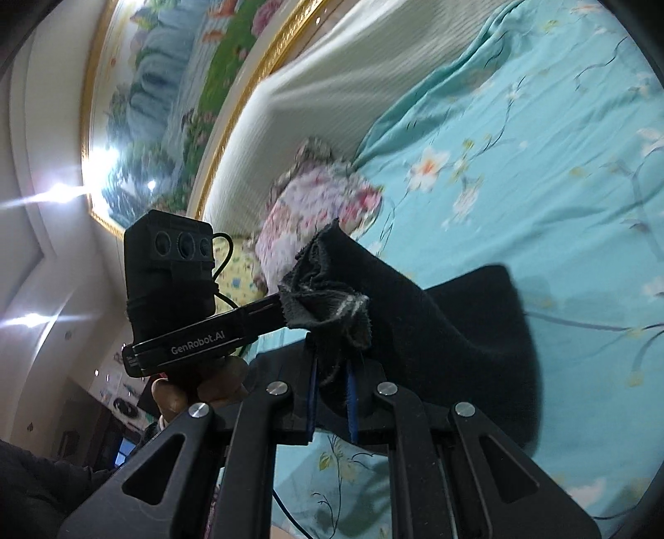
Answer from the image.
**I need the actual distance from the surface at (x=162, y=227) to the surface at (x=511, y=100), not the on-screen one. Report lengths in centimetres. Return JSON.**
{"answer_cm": 42.4}

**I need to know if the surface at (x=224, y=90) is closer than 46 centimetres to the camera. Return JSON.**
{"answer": false}

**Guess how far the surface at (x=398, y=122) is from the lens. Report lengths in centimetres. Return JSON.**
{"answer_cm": 45.6}

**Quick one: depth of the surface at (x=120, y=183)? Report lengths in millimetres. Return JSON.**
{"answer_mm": 1045}

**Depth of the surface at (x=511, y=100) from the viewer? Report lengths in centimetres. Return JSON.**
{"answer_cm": 22.0}

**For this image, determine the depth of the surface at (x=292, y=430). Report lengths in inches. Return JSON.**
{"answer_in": 2.5}

